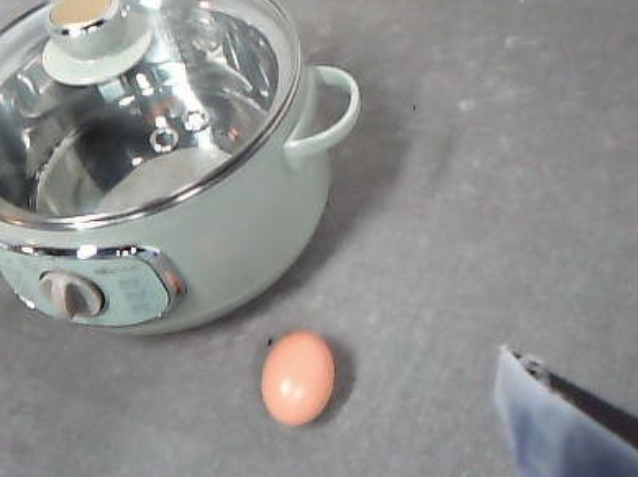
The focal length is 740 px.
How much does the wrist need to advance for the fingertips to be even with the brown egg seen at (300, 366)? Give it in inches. 10.2 inches
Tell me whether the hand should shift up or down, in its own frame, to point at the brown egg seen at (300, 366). down
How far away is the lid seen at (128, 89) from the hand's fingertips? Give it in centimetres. 43.7 centimetres
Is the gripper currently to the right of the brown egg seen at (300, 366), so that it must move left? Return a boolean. false
